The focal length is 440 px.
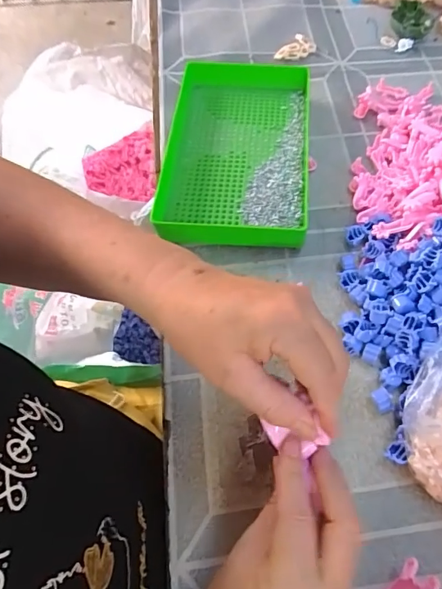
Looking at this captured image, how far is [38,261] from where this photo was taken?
314mm

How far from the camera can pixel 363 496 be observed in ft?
1.064

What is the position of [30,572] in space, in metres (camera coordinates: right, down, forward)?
(-0.072, 0.108, 0.183)

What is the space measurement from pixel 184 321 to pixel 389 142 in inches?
14.26

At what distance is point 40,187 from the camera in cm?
33.7

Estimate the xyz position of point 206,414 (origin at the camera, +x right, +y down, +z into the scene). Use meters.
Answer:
(-0.009, 0.098, 0.366)

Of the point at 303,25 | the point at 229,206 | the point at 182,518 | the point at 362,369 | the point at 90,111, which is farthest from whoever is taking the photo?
the point at 90,111

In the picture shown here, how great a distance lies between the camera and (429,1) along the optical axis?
24.37 inches

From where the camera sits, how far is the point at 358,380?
1.199 ft

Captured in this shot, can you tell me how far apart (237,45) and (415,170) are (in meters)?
0.319

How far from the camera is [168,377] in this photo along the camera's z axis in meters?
0.385

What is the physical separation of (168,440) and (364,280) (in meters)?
0.217

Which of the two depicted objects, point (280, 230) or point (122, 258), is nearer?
point (122, 258)

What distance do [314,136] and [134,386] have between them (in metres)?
0.359

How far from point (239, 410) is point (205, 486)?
2.47 inches

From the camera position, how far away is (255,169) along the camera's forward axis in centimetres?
47.7

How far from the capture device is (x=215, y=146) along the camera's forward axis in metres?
0.504

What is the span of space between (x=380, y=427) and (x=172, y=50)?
56.1 cm

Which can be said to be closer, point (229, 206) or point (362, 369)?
point (362, 369)

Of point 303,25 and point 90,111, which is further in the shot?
point 90,111

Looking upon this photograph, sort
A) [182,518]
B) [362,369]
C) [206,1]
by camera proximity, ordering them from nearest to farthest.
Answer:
[182,518], [362,369], [206,1]

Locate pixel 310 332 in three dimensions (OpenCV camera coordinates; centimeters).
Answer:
(5.1, 2.1, 24.0)

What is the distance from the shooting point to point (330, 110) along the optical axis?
1.741ft
